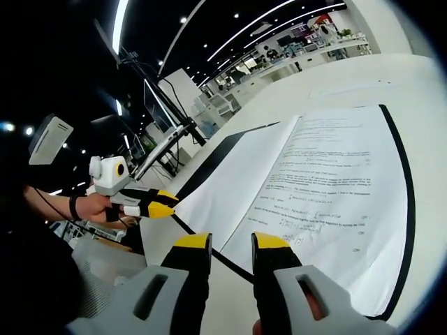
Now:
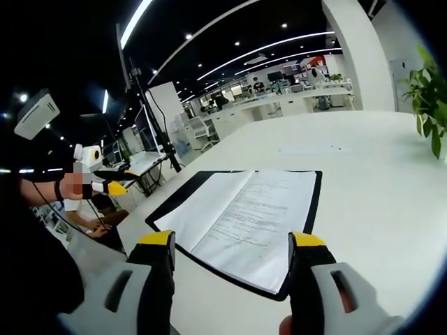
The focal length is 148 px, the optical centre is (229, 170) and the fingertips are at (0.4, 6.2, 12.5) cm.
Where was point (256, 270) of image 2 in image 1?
[358, 280]
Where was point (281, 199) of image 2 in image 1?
[354, 142]
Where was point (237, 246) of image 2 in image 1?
[307, 233]
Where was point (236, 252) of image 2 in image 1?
[309, 248]
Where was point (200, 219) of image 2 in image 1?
[235, 191]
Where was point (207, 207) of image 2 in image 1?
[243, 173]
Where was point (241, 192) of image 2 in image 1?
[288, 144]
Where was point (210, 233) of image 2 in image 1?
[251, 215]
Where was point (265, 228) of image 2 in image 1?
[347, 191]
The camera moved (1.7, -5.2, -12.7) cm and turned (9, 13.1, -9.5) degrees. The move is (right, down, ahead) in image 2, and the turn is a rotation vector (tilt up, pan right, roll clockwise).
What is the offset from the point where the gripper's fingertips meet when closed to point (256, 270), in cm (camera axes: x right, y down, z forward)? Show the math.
Same point in image 1: (358, 280)
Lens distortion: too large to triangulate
Estimated depth ≈ 18.1 cm
Right of the camera ≈ 4.1 cm
Down from the camera ≈ 14.8 cm
Offset = (right, down, depth) − fingertips = (4.1, 14.8, 18.1) − (0.4, 6.2, 12.5) = (3.7, 8.6, 5.6) cm
Between the fingers? no
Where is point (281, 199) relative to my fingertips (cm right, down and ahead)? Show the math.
Same point in image 1: (354, 142)
Lens distortion: too large to triangulate
Estimated depth ≈ 30.4 cm
Right of the camera ≈ 11.4 cm
Down from the camera ≈ 6.4 cm
Offset = (right, down, depth) − fingertips = (11.4, 6.4, 30.4) − (0.4, 6.2, 12.5) = (11.0, 0.2, 17.9) cm
Between the fingers? no
